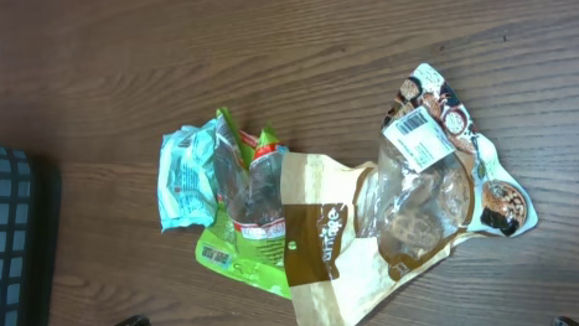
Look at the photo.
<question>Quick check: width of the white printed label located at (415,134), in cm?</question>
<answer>3.7 centimeters.</answer>
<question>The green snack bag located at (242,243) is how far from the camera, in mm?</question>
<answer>384 millimeters.</answer>
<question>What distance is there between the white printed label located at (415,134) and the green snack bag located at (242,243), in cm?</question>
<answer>19.4 centimeters.</answer>
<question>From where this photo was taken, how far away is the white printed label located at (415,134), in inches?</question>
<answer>12.4 inches.</answer>
